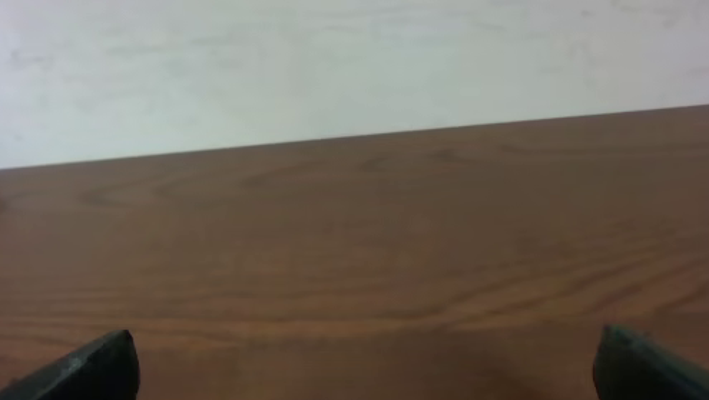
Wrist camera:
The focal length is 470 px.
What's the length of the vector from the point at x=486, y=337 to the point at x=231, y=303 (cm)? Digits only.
19.4

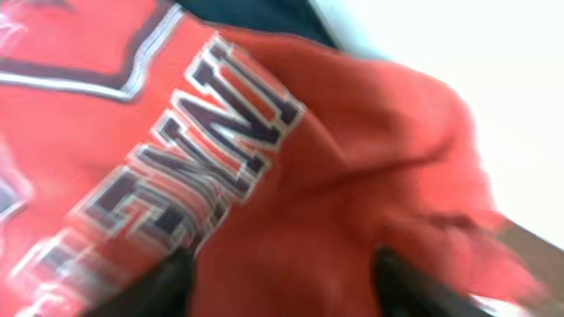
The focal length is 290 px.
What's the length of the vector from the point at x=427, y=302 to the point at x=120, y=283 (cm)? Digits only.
9.1

